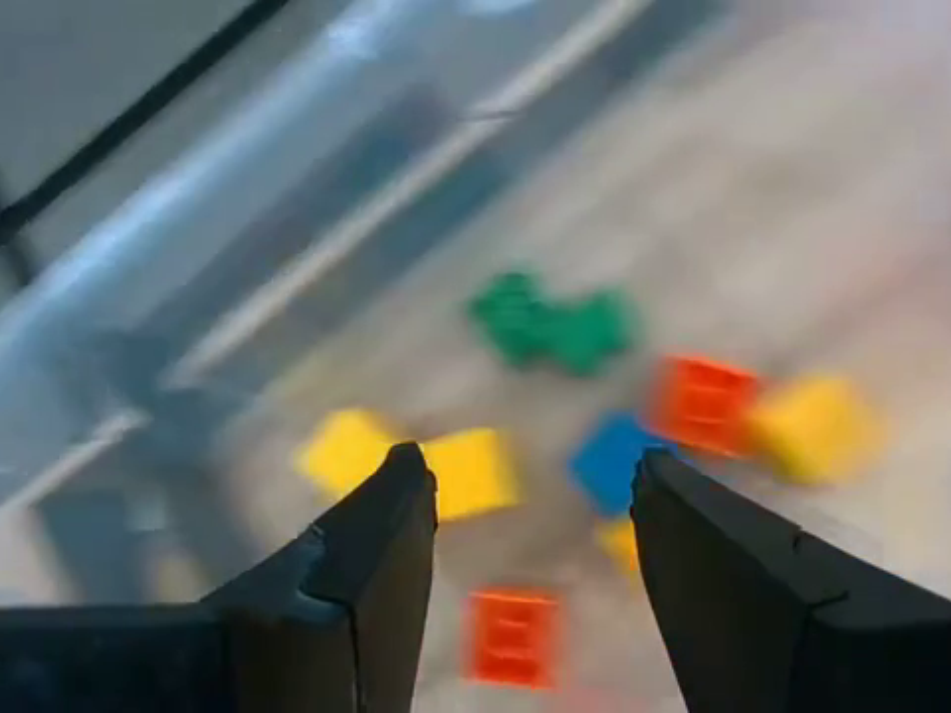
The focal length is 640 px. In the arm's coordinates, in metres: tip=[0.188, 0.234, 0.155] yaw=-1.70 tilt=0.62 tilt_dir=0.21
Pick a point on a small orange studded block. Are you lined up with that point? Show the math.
Small orange studded block: pixel (514, 614)
Where the gripper would land if lowered vertically: (590, 497)
Offset right in the image ≈ -0.032 m
Offset up in the image ≈ -0.044 m
Image right, in the arm's axes = (cos(yaw), sin(yaw)) = (cos(-1.70), sin(-1.70)) = (-0.129, -0.992)
Image up, in the arm's axes = (-sin(yaw), cos(yaw)) = (0.992, -0.129)
Move = offset right × image right + offset up × image up = -0.032 × (-0.129, -0.992) + (-0.044) × (0.992, -0.129) = (-0.040, 0.037) m
New position = tip + move = (0.188, 0.234) + (-0.040, 0.037) = (0.148, 0.271) m
Distance to move = √((-0.040)² + 0.037²) = 0.054 m
Lined up (within 0.02 m)? 0.054 ≥ 0.02, so no
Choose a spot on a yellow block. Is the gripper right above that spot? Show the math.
Yellow block: pixel (813, 424)
Where the gripper would land if lowered vertically: (590, 497)
Offset right in the image ≈ 0.078 m
Offset up in the image ≈ 0.023 m
Image right, in the arm's axes = (cos(yaw), sin(yaw)) = (cos(-1.70), sin(-1.70)) = (-0.129, -0.992)
Image up, in the arm's axes = (-sin(yaw), cos(yaw)) = (0.992, -0.129)
Move = offset right × image right + offset up × image up = 0.078 × (-0.129, -0.992) + 0.023 × (0.992, -0.129) = (0.013, -0.080) m
New position = tip + move = (0.188, 0.234) + (0.013, -0.080) = (0.201, 0.154) m
Distance to move = √(0.013² + (-0.080)²) = 0.081 m
Lined up (within 0.02 m)? 0.081 ≥ 0.02, so no
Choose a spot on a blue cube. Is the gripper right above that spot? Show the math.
Blue cube: pixel (611, 454)
Where the gripper would land if lowered vertically: (590, 497)
Offset right in the image ≈ 0.008 m
Offset up in the image ≈ 0.015 m
Image right, in the arm's axes = (cos(yaw), sin(yaw)) = (cos(-1.70), sin(-1.70)) = (-0.129, -0.992)
Image up, in the arm's axes = (-sin(yaw), cos(yaw)) = (0.992, -0.129)
Move = offset right × image right + offset up × image up = 0.008 × (-0.129, -0.992) + 0.015 × (0.992, -0.129) = (0.014, -0.010) m
New position = tip + move = (0.188, 0.234) + (0.014, -0.010) = (0.202, 0.224) m
Distance to move = √(0.014² + (-0.010)²) = 0.017 m
Lined up (within 0.02 m)? 0.017 < 0.02, so yes
